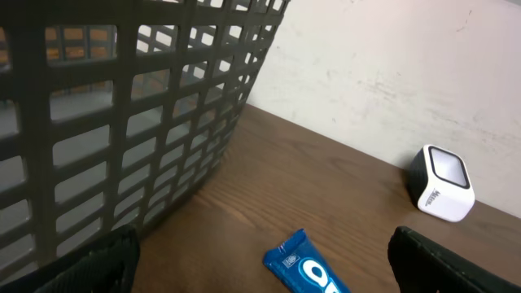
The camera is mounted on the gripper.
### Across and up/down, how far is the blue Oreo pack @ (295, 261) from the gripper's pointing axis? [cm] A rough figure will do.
4 cm right / 15 cm down.

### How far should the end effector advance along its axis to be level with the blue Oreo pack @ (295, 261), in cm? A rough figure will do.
~12 cm.

